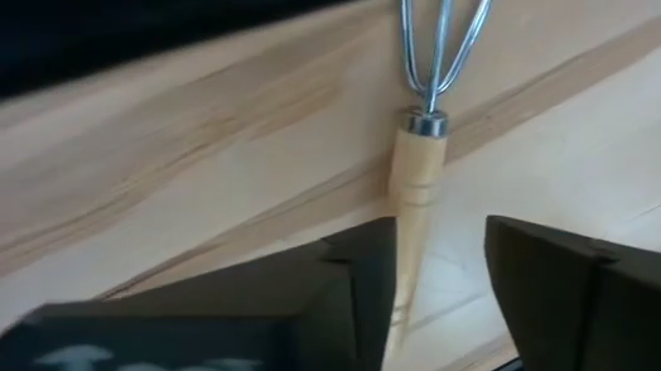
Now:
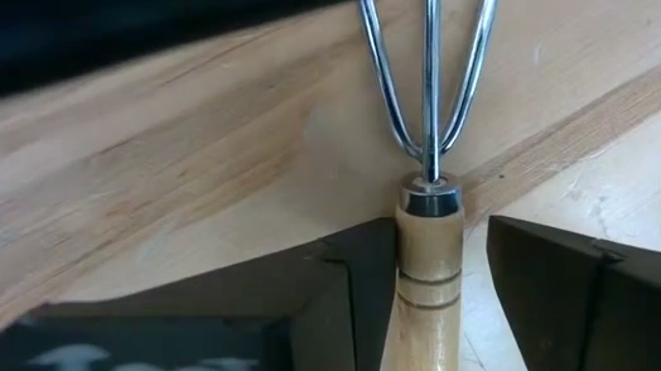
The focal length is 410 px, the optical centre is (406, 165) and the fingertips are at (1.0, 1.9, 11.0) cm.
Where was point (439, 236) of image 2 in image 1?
[426, 152]
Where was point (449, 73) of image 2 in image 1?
[456, 31]
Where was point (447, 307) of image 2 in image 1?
[425, 206]
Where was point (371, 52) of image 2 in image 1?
[401, 17]
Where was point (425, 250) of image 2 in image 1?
[415, 162]
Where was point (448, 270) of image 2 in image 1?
[431, 179]
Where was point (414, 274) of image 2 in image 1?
[404, 180]
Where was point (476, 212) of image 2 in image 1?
[461, 146]
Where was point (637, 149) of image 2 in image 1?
[597, 101]
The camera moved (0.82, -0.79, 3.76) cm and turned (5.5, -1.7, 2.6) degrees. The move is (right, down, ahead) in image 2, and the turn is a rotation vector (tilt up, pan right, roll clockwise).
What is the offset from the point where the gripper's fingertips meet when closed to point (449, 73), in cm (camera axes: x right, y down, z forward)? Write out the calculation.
In image 1: (456, 31)
Lens distortion: small
With the camera's turn undone = (456, 31) rotated by (-5.5, 1.7, -2.6) degrees = (462, 71)
Parallax in x = 462 − 449 = 13 px
Pixels from centre = 462 − 406 = 56 px
Depth = (focal length × move right − pixels from centre × move ahead) ÷ parallax = (410 × 0.82 − 56 × 3.76) ÷ 13 = (336.2 − 210.56) ÷ 13 = 125.64 ÷ 13 = 9.7 cm
Right of the camera = (x − centre x) × depth ÷ focal length = (449 − 406) × 9.7 ÷ 410 = 1.0 cm
Down from the camera = (y − centre y) × depth ÷ focal length = (73 − 165) × 9.7 ÷ 410 = -2.2 cm
From the fingertips = (right, down, depth) − fingertips = (1.0, -2.2, 9.7) − (1.0, 1.9, 11.0) = (0.0, -4.1, -1.3) cm
If I closed now, would that point be between the fingertips? no
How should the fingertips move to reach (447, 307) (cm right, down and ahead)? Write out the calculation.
In image 1: (425, 206)
Lens distortion: small
With the camera's turn undone = (425, 206) rotated by (-5.5, 1.7, -2.6) degrees = (440, 245)
Parallax in y = 245 − 307 = -62 px
Pixels from centre = 245 − 165 = 80 px
Depth = (focal length × move down − pixels from centre × move ahead) ÷ parallax = (410 × (-0.79) − 80 × 3.76) ÷ (-62) = (-323.9 − 300.8) ÷ (-62) = -624.7 ÷ (-62) = 10.1 cm
Right of the camera = (x − centre x) × depth ÷ focal length = (447 − 406) × 10.1 ÷ 410 = 1.0 cm
Down from the camera = (y − centre y) × depth ÷ focal length = (307 − 165) × 10.1 ÷ 410 = 3.5 cm
From the fingertips = (right, down, depth) − fingertips = (1.0, 3.5, 10.1) − (1.0, 1.9, 11.0) = (0.0, 1.6, -0.9) cm
If I closed now, would that point be between the fingertips? maybe
